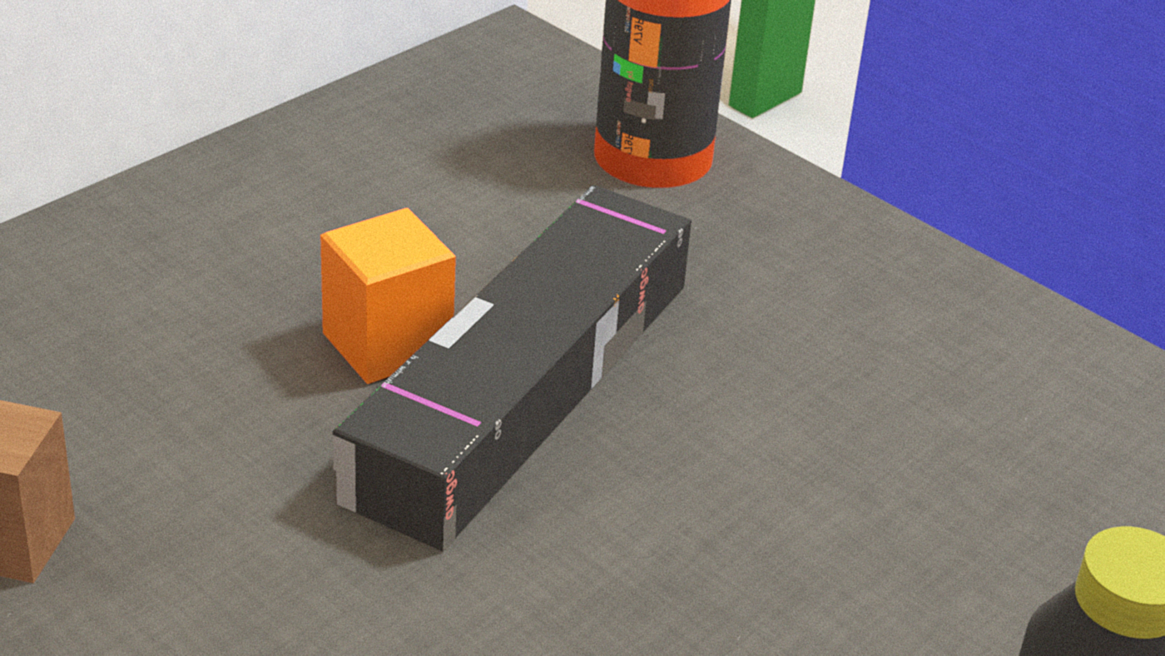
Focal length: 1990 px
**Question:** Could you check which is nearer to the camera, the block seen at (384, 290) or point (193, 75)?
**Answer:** It's the block seen at (384, 290).

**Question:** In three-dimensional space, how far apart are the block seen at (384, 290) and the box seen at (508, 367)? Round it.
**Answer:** My estimate is 0.06m.

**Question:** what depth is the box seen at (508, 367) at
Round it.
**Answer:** Maybe 0.71m.

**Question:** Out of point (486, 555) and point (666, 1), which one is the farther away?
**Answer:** Point (666, 1) is further away.

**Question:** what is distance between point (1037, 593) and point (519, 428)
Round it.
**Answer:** 0.19m or so.

